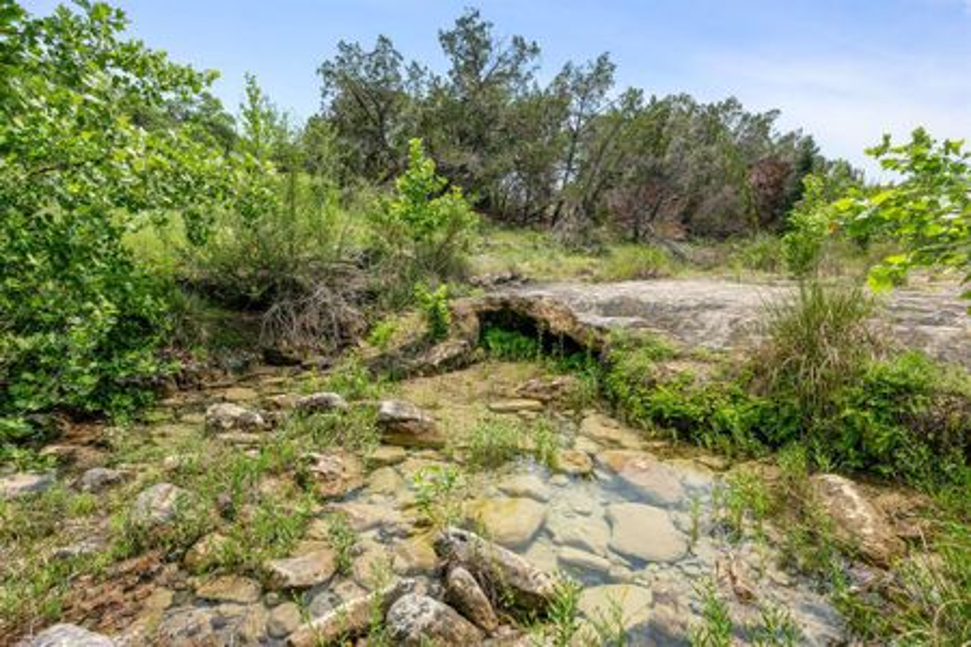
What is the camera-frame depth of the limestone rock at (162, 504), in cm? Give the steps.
Edge pixels: (133, 504), (186, 504)
Physical size across the view ≈ 27.2 cm
Size in the image = 186 - 133 = 53 px
Focal length ≈ 490 px
Depth = focal length · physical size / size in the image = 490 · 27.2 / 53 = 251.5 cm
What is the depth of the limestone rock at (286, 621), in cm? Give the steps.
Edge pixels: (285, 602), (285, 636)
Physical size across the view ≈ 13.9 cm
Size in the image = 636 - 602 = 34 px
Depth = focal length · physical size / size in the image = 490 · 13.9 / 34 = 200.3 cm
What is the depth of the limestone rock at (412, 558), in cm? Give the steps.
Edge pixels: (392, 559), (439, 559)
Physical size across the view ≈ 22.5 cm
Size in the image = 439 - 392 = 47 px
Depth = focal length · physical size / size in the image = 490 · 22.5 / 47 = 234.6 cm
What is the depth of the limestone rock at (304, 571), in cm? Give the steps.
Edge pixels: (265, 577), (336, 561)
Physical size across the view ≈ 32.7 cm
Size in the image = √((336 - 265)² + (577 - 561)²) = 73 px
Depth = focal length · physical size / size in the image = 490 · 32.7 / 73 = 219.5 cm
